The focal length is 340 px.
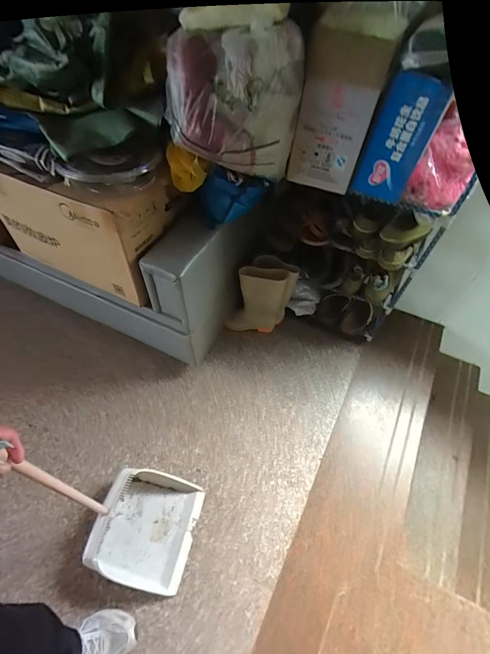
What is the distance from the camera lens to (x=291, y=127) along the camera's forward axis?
82.3 centimetres

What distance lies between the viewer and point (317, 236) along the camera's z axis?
1.091 m

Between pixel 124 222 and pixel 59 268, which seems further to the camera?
pixel 59 268

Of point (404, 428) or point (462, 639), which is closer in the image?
point (462, 639)

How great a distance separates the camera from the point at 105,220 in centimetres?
84.0

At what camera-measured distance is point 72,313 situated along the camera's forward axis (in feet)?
4.708

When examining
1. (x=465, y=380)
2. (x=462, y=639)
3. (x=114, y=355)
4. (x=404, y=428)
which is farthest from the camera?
(x=465, y=380)

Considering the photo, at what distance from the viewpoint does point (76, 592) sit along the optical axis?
0.889 meters

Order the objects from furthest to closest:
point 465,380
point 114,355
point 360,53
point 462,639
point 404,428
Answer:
point 465,380, point 114,355, point 404,428, point 462,639, point 360,53

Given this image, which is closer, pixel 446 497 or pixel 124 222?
pixel 124 222

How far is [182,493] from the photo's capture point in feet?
3.363

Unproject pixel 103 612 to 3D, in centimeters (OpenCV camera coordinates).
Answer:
(-35.3, 71.2, 85.5)

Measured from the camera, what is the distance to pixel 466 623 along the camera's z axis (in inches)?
34.43

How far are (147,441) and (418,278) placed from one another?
3.879 ft

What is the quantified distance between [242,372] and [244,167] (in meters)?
0.719

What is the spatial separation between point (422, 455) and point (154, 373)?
41.41 inches

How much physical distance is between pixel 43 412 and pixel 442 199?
4.707 feet

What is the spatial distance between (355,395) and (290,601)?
652mm

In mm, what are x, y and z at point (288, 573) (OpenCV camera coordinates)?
(118, 664, 924)

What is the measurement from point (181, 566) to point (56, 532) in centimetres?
37.8

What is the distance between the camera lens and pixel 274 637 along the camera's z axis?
84.6 centimetres

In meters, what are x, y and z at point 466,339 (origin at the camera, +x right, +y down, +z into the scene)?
(1.063, 0.060, 1.643)

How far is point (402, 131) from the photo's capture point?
79.0 cm
